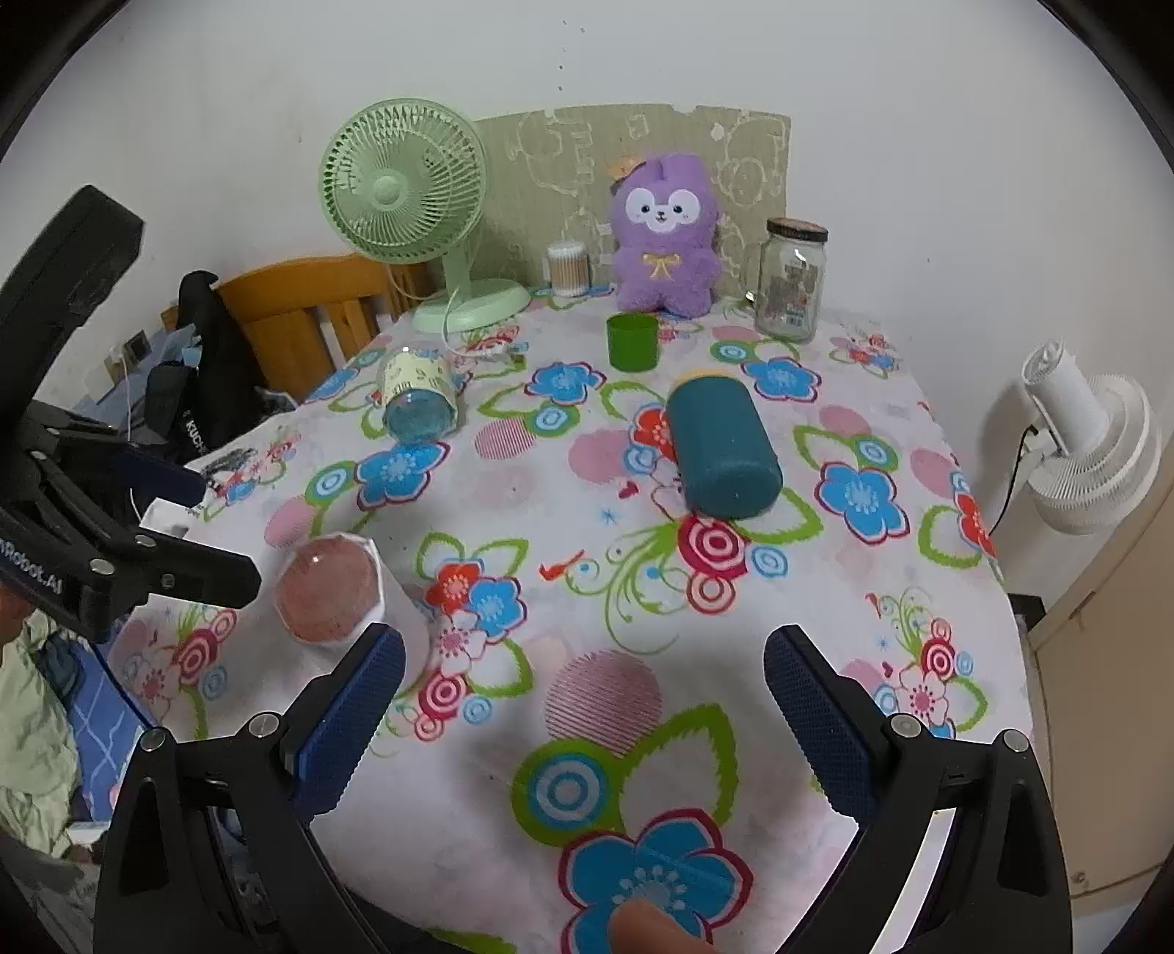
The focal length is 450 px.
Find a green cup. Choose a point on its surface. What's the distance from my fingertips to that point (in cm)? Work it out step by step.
Where the fingertips would meet: pixel (587, 626), depth: about 12.9 cm
Green cup: pixel (629, 329), depth: about 43.7 cm
Ahead = object depth - fingertip depth = 43.7 - 12.9 = 30.8 cm
Right of the fingertips: about 4.6 cm
Down from the fingertips: about -21.2 cm
Distance = sqrt(ahead^2 + right^2 + down^2) = sqrt(30.8^2 + 4.6^2 + (-21.2)^2) = 37.7 cm
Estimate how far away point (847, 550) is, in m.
0.26
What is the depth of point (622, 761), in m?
0.19
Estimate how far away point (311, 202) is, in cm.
58.3
